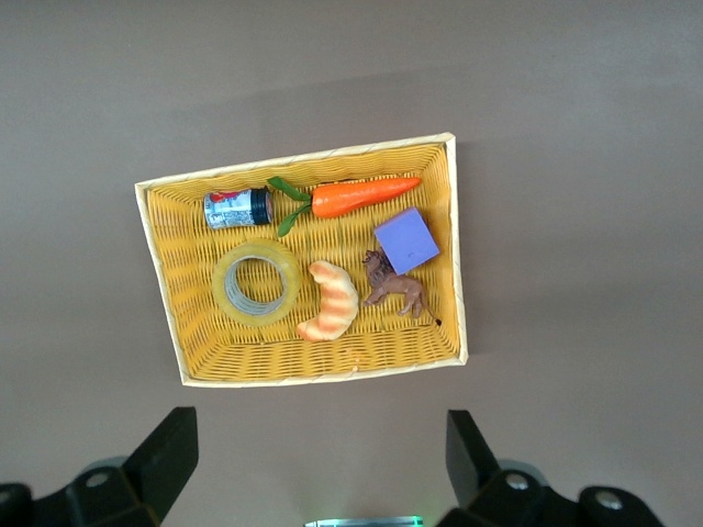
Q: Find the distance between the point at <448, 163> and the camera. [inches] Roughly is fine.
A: 20
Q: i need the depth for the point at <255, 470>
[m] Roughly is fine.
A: 0.68
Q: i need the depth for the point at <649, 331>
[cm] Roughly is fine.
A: 60
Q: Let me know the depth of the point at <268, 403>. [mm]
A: 649
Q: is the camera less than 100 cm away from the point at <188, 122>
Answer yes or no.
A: Yes.
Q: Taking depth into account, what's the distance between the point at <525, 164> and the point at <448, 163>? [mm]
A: 129
